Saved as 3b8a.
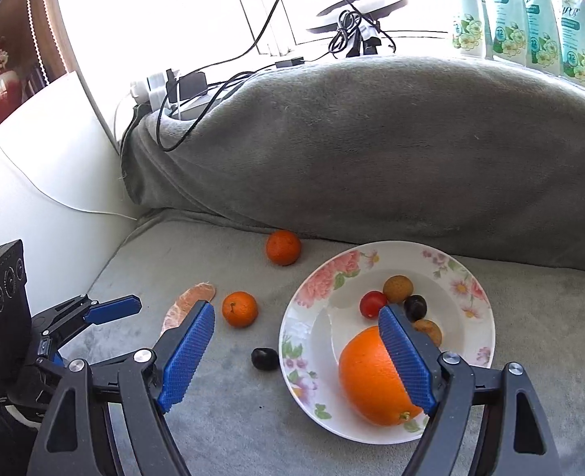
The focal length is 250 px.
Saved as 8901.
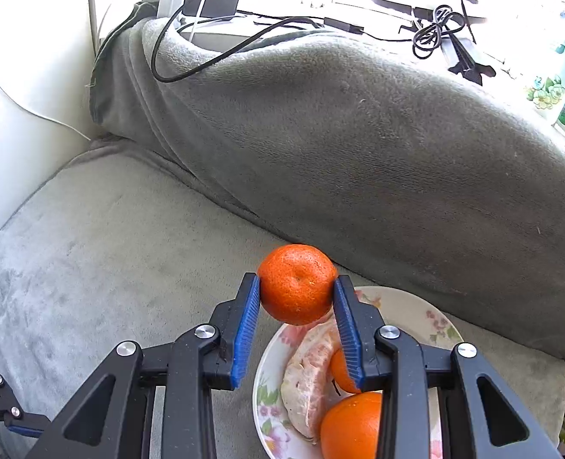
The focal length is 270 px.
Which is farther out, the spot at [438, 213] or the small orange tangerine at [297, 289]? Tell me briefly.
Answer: My answer is the spot at [438, 213].
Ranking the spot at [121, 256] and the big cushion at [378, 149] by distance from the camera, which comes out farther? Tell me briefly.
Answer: The spot at [121, 256] sits farther back.
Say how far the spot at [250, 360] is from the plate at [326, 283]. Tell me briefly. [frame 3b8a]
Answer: About 4.1 inches.
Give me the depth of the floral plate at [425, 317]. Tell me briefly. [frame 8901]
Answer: 7.7 inches, roughly.
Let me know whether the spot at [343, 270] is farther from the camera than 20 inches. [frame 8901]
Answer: no
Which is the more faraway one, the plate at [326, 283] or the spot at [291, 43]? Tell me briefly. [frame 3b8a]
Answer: the spot at [291, 43]
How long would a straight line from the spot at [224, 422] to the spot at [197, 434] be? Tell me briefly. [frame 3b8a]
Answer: Around 1.3 inches.
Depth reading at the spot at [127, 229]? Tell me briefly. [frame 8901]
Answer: Estimated at 10.6 inches.
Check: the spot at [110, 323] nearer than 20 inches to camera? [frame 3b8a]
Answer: yes
